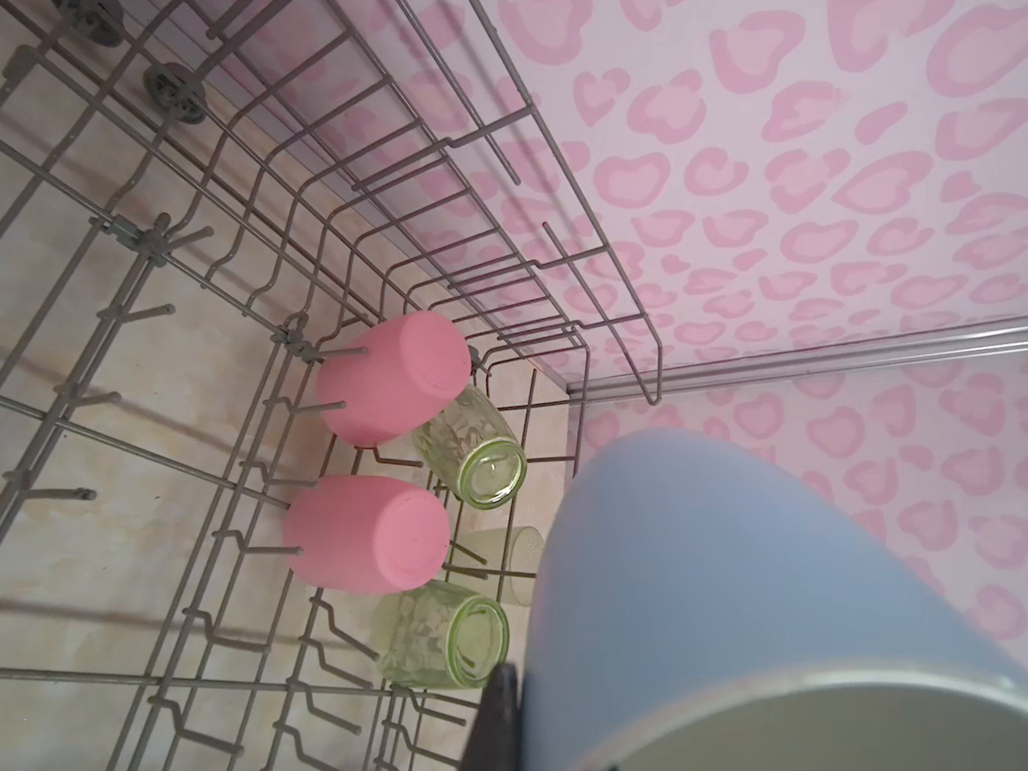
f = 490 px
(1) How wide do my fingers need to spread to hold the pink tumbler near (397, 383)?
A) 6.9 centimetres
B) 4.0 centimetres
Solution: A
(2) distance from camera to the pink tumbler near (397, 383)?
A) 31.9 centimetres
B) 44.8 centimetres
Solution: A
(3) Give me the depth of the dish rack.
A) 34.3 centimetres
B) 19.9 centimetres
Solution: A
